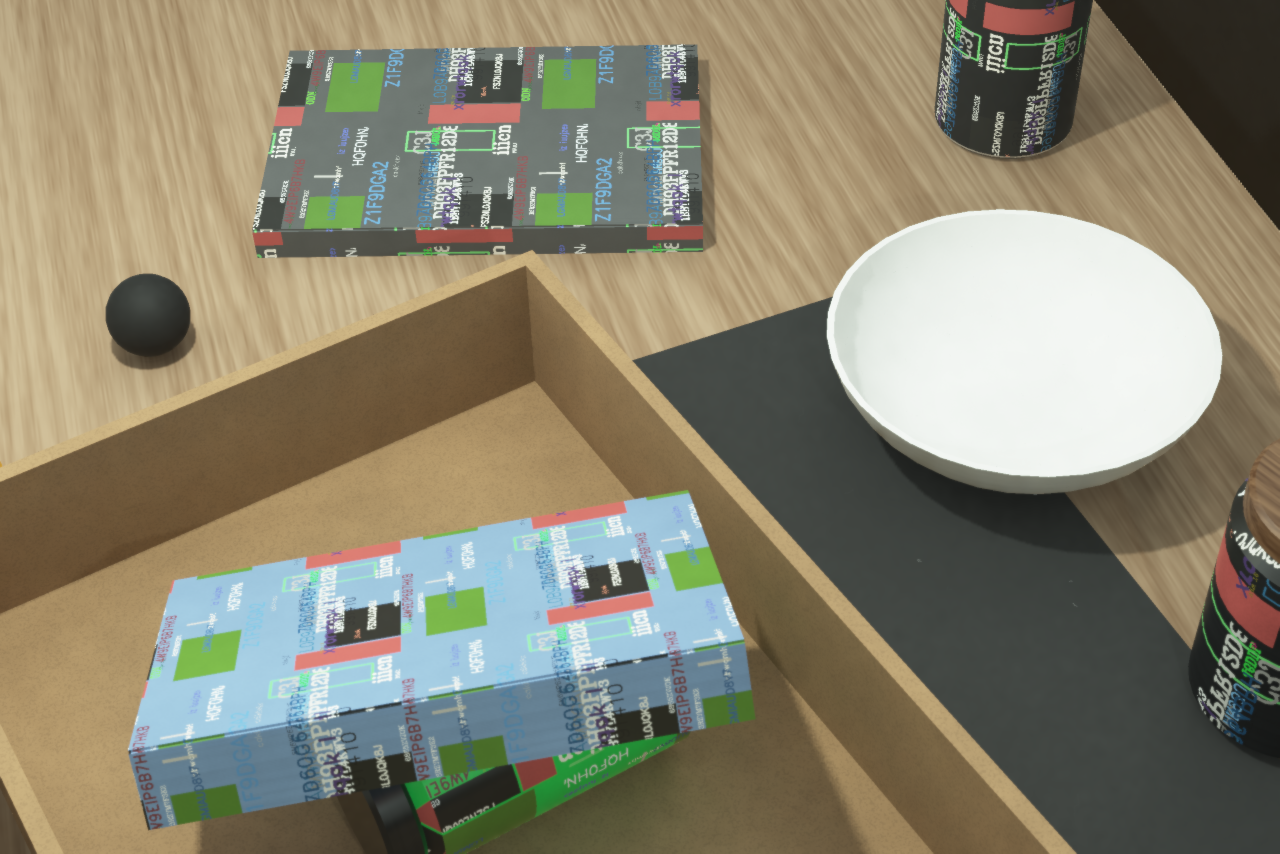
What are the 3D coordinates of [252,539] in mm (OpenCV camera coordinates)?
(-170, 49, 894)

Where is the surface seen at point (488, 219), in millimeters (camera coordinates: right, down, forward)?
(-76, -104, 1022)

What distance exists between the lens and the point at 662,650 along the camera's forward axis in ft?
2.188

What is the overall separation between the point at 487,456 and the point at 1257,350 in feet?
1.214

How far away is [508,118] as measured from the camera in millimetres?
1080

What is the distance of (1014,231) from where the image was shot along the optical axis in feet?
3.194

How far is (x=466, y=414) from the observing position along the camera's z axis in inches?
37.22

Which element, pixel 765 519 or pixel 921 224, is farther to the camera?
pixel 921 224

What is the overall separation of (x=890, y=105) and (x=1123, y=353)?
0.231 metres

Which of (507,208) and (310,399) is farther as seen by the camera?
(507,208)

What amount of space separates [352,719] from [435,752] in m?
0.030

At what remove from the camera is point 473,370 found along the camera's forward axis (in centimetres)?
93.3

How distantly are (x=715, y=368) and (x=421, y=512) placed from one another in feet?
0.532

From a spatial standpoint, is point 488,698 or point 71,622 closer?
point 488,698

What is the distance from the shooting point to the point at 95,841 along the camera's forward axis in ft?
2.579

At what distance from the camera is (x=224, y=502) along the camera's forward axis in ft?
2.948

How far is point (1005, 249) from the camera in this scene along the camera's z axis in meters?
0.977
